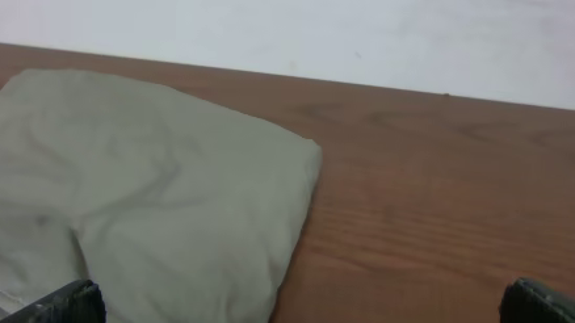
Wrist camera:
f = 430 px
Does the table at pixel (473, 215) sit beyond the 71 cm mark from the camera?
no
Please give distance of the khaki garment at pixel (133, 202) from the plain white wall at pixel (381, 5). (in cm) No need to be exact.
41 cm
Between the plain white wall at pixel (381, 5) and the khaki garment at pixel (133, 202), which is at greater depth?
the plain white wall
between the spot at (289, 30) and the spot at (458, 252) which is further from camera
the spot at (289, 30)
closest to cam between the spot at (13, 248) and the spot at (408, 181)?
the spot at (13, 248)
